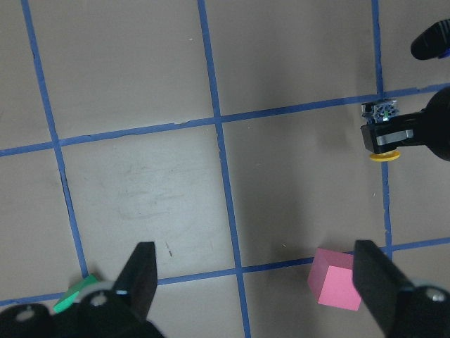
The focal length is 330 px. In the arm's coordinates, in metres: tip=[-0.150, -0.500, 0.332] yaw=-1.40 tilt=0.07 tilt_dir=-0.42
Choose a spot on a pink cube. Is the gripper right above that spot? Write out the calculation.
Pink cube: at (330, 282)
Where the gripper would land: (234, 161)
Offset right in the picture: about 0.131 m
Offset up in the picture: about -0.167 m
Picture right, in the arm's axes = (cos(yaw), sin(yaw)) = (cos(-1.40), sin(-1.40)) = (0.170, -0.985)
Picture up, in the arm's axes = (-sin(yaw), cos(yaw)) = (0.985, 0.170)
Move = offset right * picture right + offset up * picture up = 0.131 * (0.170, -0.985) + (-0.167) * (0.985, 0.170) = (-0.142, -0.157) m
New position = tip + move = (-0.150, -0.500) + (-0.142, -0.157) = (-0.292, -0.657) m
Length of the move = sqrt((-0.142)^2 + (-0.157)^2) = 0.212 m
Lined up (within 0.02 m)? 0.212 >= 0.02, so no
